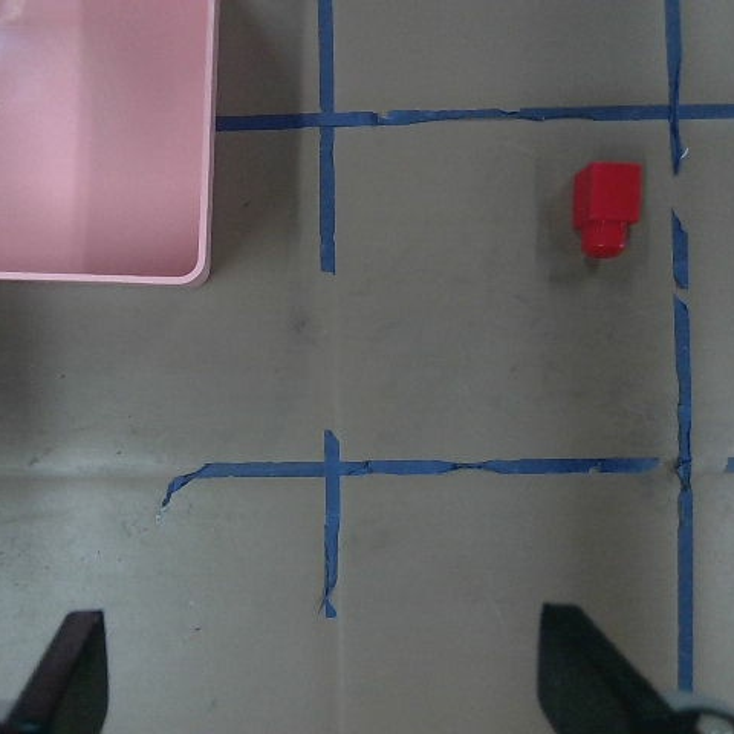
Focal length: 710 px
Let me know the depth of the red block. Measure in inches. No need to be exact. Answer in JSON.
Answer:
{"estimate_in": 18}
